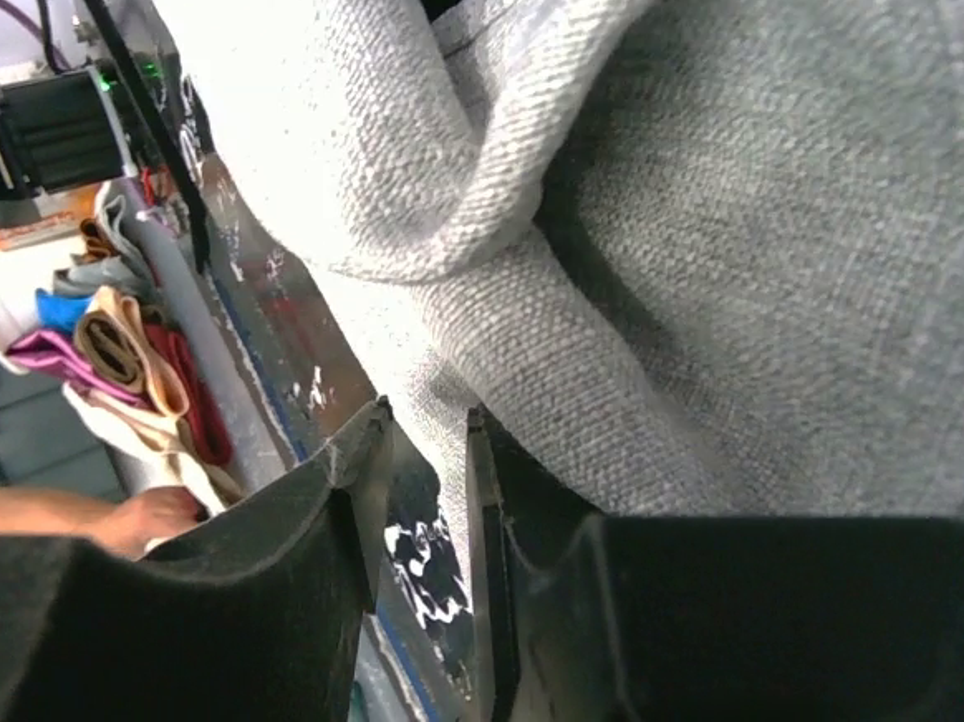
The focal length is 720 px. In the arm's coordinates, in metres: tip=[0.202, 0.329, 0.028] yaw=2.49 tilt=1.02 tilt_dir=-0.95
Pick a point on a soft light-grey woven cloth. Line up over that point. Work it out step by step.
Soft light-grey woven cloth: pixel (790, 116)
Going straight down, the gripper lands at: (425, 416)
Error right in the image: about 0.052 m
Error up in the image: about 0.075 m
Image right, in the arm's axes = (cos(yaw), sin(yaw)) = (cos(2.49), sin(2.49)) = (-0.795, 0.606)
Image up, in the arm's axes = (-sin(yaw), cos(yaw)) = (-0.606, -0.795)
Move = error right * image right + error up * image up = 0.052 * (-0.795, 0.606) + 0.075 * (-0.606, -0.795) = (-0.087, -0.028) m
Target = tip + move = (0.202, 0.329) + (-0.087, -0.028) = (0.115, 0.301) m
Length of the move = sqrt((-0.087)^2 + (-0.028)^2) = 0.091 m
Lined up already (within 0.02 m)? 0.091 >= 0.02, so no
